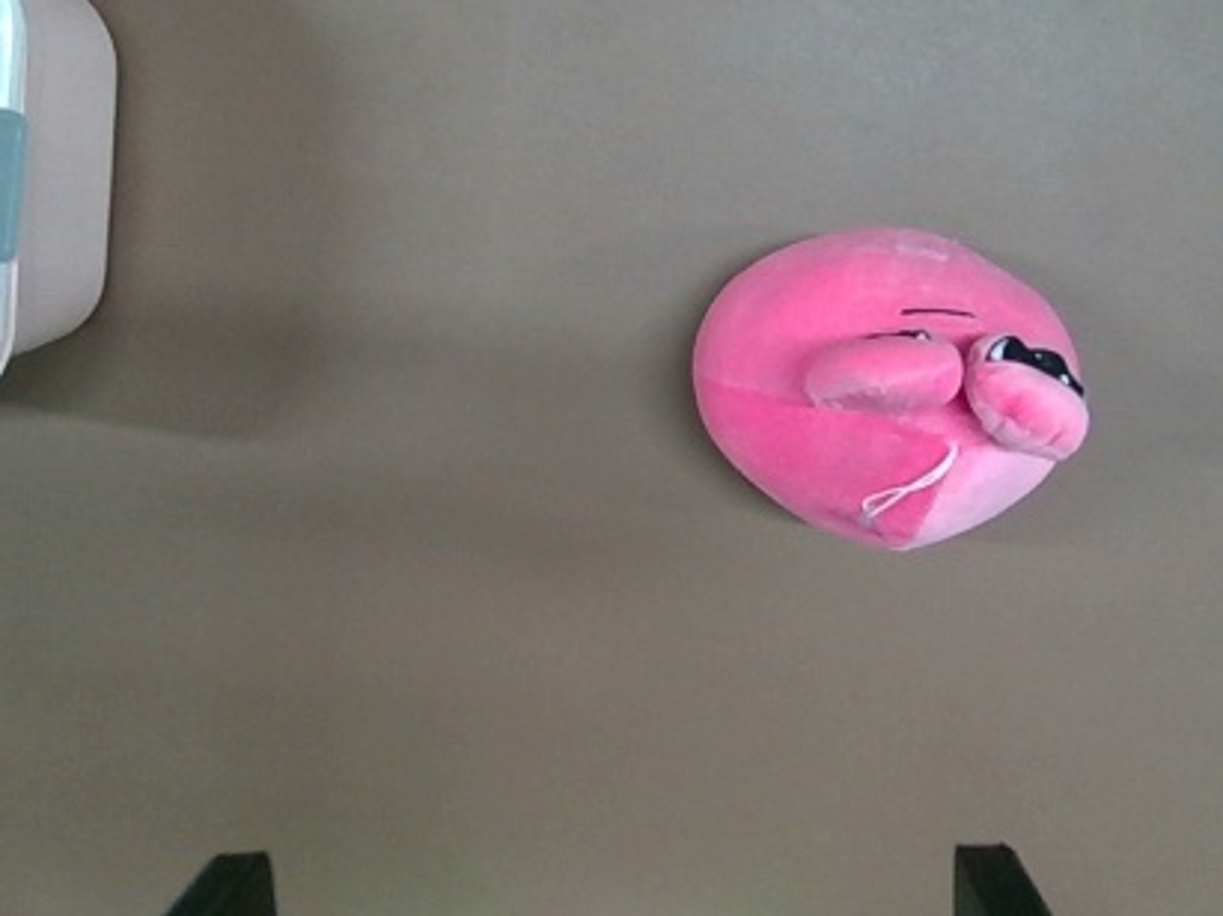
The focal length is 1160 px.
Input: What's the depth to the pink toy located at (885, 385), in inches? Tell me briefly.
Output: The depth of the pink toy located at (885, 385) is 17.7in.
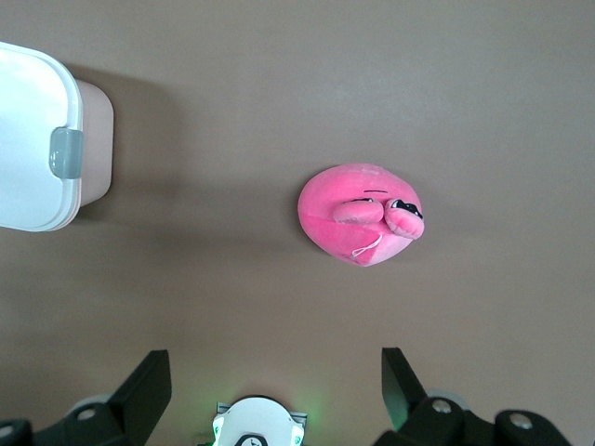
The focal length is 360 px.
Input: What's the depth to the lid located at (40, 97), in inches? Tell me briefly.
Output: The depth of the lid located at (40, 97) is 17.7in.
